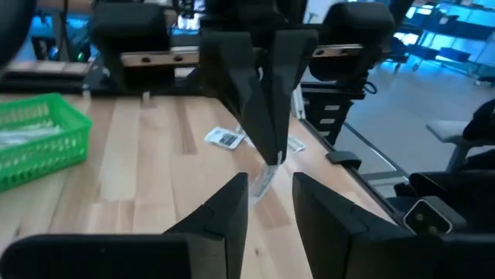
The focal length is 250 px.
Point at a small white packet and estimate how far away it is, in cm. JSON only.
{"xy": [220, 136], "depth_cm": 44.2}
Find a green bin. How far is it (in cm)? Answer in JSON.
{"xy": [36, 158], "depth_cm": 28.7}
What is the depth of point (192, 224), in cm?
6.3
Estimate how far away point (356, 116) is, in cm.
228.0
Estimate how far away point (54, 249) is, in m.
0.035
